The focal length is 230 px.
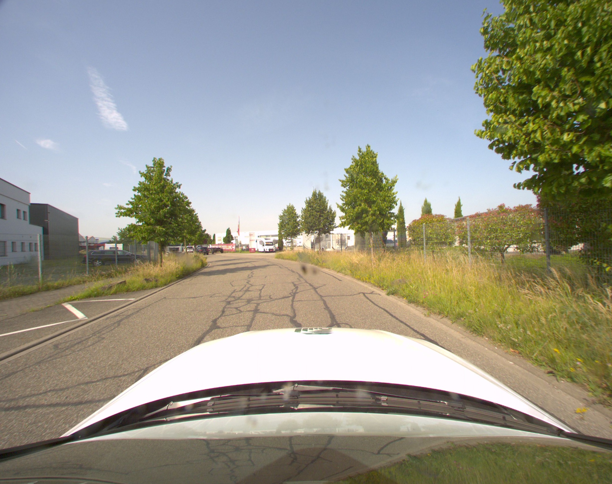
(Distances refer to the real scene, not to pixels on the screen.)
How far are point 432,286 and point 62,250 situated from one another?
46.4ft

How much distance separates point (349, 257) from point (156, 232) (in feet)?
31.6

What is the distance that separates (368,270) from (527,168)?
6415mm

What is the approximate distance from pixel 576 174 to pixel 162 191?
13.1m

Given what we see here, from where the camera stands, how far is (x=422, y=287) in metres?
5.62

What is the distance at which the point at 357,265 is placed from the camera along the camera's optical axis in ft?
32.1

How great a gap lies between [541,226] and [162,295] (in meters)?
11.3

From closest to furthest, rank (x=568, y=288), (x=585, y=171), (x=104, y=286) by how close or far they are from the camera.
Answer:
1. (x=585, y=171)
2. (x=568, y=288)
3. (x=104, y=286)

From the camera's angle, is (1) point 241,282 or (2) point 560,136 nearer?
(2) point 560,136

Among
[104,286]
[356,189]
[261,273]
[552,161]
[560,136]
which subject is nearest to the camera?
[560,136]

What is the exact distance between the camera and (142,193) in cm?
1039

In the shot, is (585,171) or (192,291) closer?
(585,171)

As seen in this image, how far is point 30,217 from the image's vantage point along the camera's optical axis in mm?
29753

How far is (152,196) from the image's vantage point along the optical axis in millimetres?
10165

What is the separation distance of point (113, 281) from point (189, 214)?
353 inches

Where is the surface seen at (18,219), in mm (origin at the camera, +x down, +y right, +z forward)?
(-2417, -34372, 26979)

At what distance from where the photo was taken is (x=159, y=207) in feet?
35.0

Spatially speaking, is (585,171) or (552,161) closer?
(585,171)

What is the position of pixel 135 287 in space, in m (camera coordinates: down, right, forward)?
(1.66, -6.29, 8.26)

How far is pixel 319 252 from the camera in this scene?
712 inches

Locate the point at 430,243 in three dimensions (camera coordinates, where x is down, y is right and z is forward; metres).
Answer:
(0.11, 5.78, 11.00)

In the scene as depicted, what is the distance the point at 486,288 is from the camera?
4669 millimetres

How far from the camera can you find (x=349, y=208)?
34.0 ft
